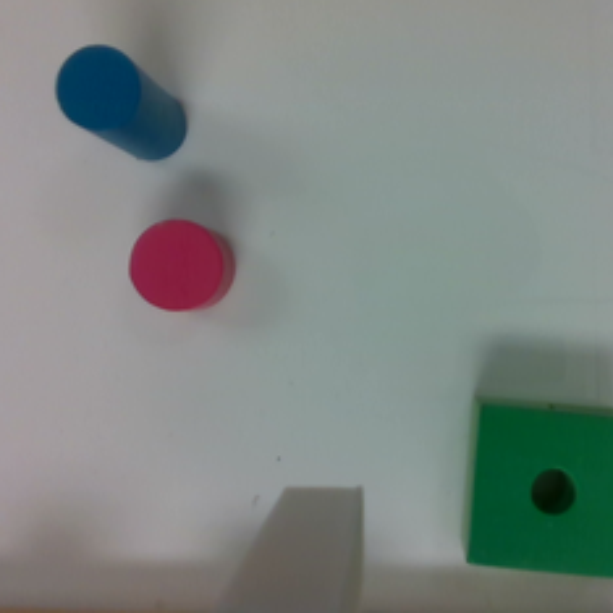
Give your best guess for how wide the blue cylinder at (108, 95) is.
approximately 2.5 cm
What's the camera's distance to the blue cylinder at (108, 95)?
approximately 27.3 cm
